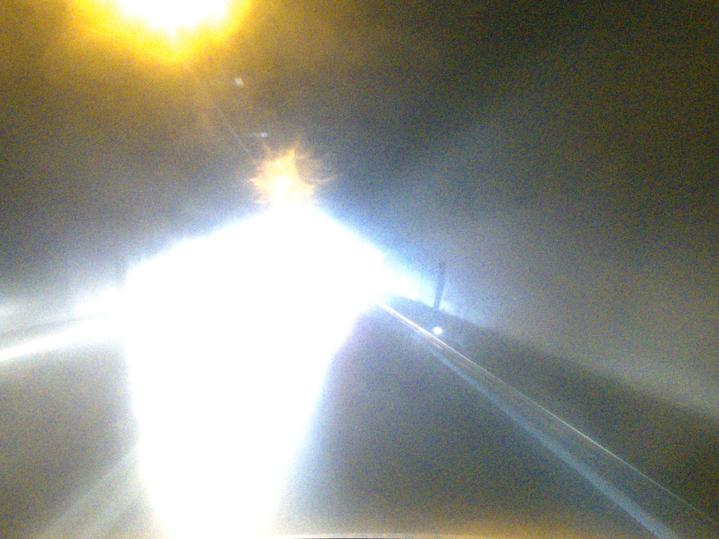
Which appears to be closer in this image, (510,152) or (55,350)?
(55,350)

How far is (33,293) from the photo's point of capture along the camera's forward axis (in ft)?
52.9

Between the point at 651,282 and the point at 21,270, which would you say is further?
the point at 21,270

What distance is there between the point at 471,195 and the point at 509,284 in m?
4.18

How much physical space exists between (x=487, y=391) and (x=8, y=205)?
10.9 meters

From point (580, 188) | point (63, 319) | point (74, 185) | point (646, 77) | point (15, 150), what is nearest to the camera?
point (646, 77)

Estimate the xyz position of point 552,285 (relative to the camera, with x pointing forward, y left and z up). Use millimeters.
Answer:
(12111, -3218, -262)

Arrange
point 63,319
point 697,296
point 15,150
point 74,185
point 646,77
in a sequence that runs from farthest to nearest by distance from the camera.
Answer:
point 74,185, point 63,319, point 15,150, point 646,77, point 697,296

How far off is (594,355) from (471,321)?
7.98 m

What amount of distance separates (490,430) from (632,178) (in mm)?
3735

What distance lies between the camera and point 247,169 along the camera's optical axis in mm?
27395

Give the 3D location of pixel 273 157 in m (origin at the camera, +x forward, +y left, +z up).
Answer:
(24.55, 2.90, 3.62)

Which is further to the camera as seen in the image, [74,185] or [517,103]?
[74,185]

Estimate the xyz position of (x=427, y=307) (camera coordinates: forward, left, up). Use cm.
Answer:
(2496, -234, -124)

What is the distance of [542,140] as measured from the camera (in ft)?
40.0

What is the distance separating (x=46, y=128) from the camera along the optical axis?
15730mm

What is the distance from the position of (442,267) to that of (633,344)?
15.8 m

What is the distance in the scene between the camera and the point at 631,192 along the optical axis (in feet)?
29.5

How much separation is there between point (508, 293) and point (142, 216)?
14742mm

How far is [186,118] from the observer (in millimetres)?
17971

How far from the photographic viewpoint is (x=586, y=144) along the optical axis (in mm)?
10212

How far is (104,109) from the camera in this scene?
52.0 feet

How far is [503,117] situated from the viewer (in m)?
13.8
